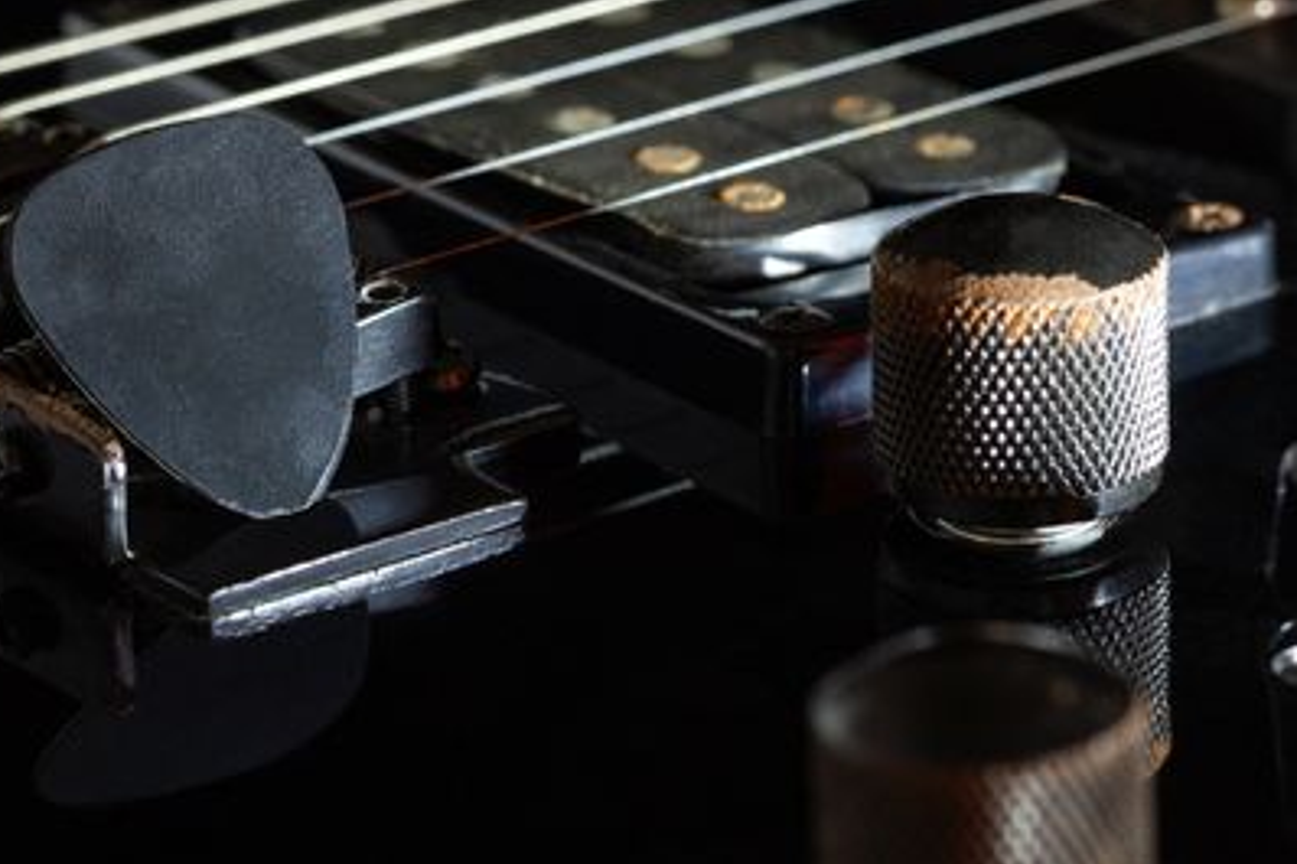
Seen from the camera, the metal knob at column 1021, row 370 lies at a depth of 45.1 cm.
The depth of point column 708, row 647 is 45.1 cm.
The guitar pick at column 203, row 304 lies at a distance from the metal knob at column 1021, row 370 of about 5.6 cm.
The real-world distance between point column 366, row 774 and point column 708, row 647 is approximately 2.9 cm.
